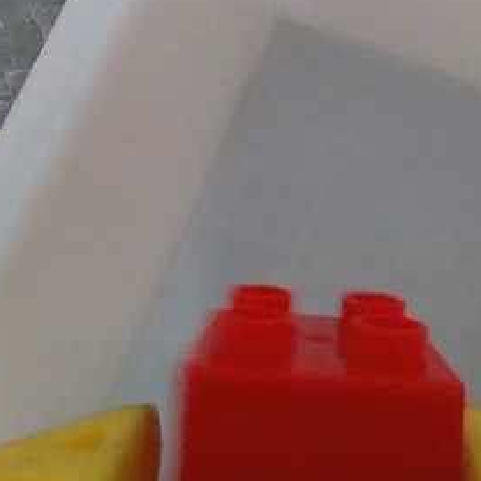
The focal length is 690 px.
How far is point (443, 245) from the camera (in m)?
0.170
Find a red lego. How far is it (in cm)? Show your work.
Position in the image: (318, 458)
Opposite edges: (176, 444), (461, 453)
Span in pixels = √((461 − 176)² + (453 − 444)²) = 285 px
Physical span ≈ 3.1 cm
Depth = focal length × physical span ÷ span in pixels = 690 × 3.1 ÷ 285 = 7.5 cm
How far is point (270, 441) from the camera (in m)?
0.073
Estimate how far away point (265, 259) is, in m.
0.172
